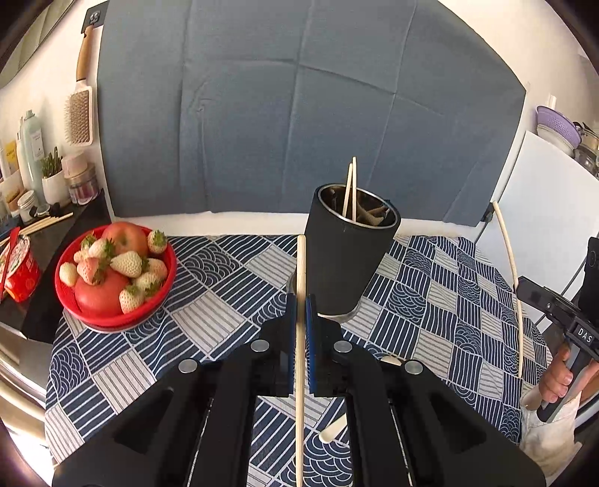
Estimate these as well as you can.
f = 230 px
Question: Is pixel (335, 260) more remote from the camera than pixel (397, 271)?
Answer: no

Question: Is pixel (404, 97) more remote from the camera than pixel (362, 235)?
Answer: yes

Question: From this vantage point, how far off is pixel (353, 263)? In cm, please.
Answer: Its depth is about 24.7 cm.

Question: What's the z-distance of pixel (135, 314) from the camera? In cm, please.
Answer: I'd estimate 18.5 cm.

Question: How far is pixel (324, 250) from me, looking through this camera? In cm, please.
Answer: Pixel (324, 250) sits about 25.0 cm away.

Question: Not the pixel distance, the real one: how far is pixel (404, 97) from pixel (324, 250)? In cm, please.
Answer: Close to 38.3 cm.

